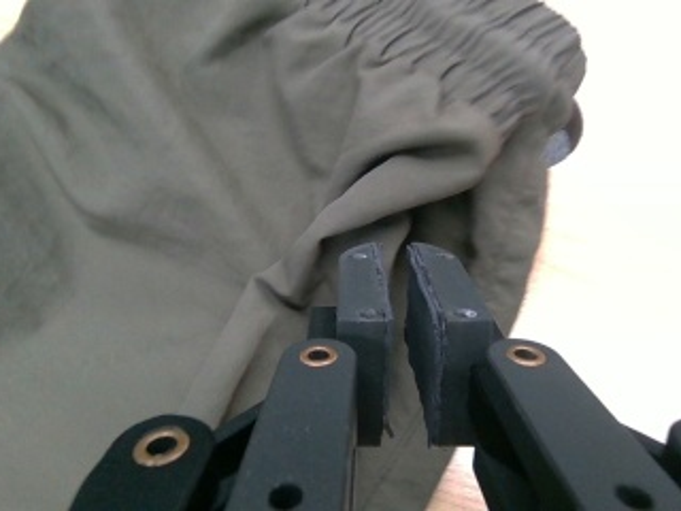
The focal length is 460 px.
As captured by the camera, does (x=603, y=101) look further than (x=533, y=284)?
Yes

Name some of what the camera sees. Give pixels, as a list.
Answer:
- gathered elastic waistband [460, 50]

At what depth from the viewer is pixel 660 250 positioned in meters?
0.146

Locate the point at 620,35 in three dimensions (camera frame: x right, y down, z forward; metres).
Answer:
(0.115, -0.090, 0.185)

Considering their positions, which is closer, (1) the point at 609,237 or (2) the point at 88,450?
(2) the point at 88,450

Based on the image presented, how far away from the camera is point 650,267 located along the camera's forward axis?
144 millimetres

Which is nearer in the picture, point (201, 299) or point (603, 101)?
point (201, 299)

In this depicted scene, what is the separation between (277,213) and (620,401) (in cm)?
11.6

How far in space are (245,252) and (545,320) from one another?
0.096 metres

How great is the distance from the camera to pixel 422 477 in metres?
0.106

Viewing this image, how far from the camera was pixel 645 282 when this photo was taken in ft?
0.467

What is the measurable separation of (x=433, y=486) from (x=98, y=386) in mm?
97

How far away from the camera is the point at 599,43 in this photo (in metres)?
0.184

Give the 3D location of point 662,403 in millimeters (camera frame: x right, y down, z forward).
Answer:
(92, 42, 128)

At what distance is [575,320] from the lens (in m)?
0.140

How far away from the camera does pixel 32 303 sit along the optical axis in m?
0.150

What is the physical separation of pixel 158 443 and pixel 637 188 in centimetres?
16.6

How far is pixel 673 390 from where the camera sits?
128 millimetres
